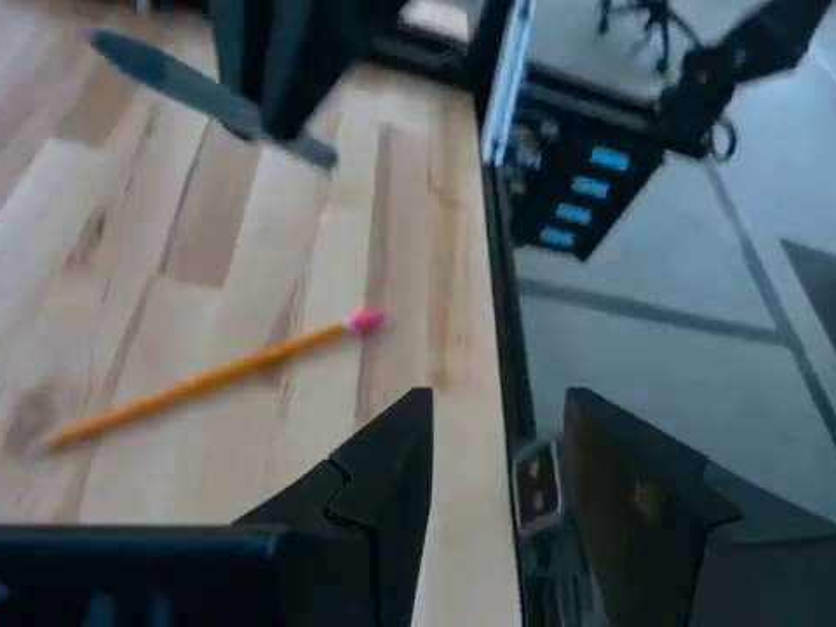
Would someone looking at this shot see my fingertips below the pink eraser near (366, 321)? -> Yes.
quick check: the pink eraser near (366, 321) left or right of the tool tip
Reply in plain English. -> Horizontally, the pink eraser near (366, 321) is offset from the gripper to the left.
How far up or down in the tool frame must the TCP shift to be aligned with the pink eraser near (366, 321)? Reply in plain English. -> The up/down move of the end effector in its own frame that lines it up with the pink eraser near (366, 321) is 6.9 centimeters down.
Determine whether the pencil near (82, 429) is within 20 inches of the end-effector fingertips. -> Yes.
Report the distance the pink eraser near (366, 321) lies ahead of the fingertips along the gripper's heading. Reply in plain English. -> In the gripper's forward direction, the gap from the tips to the pink eraser near (366, 321) measures 24.1 centimeters.
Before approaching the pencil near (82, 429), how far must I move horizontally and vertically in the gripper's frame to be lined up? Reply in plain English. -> To line the gripper up with the pencil near (82, 429) in its own frame, it should move 19.2 centimeters left and 8.8 centimeters down.
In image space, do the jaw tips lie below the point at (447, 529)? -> No.
